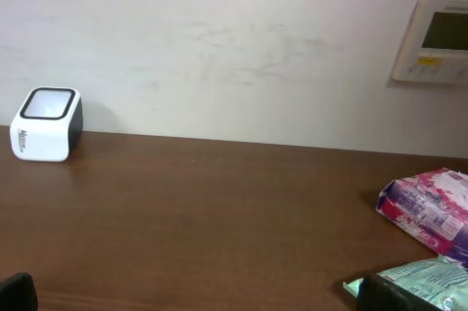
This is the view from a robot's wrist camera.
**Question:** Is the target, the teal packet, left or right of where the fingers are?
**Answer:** right

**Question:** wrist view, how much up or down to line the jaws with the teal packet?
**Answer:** down 131 millimetres

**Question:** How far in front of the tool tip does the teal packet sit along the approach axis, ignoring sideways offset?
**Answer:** 133 millimetres

